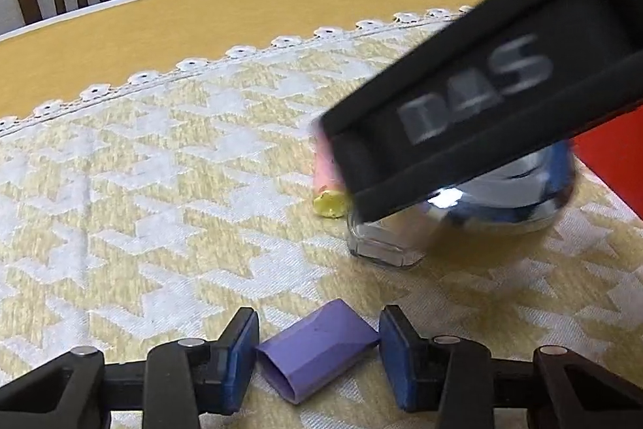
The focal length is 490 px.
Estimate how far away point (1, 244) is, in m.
0.20
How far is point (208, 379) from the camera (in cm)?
9.9
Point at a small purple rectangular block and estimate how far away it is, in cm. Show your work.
Pixel: (321, 345)
Edge pixels: (269, 381), (360, 316)
Size in pixels = √((360 − 269)² + (381 − 316)²) = 112 px
True size ≈ 3.8 cm
Depth = focal length × true size ÷ size in pixels = 490 × 3.8 ÷ 112 = 16.6 cm
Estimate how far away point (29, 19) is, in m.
0.91
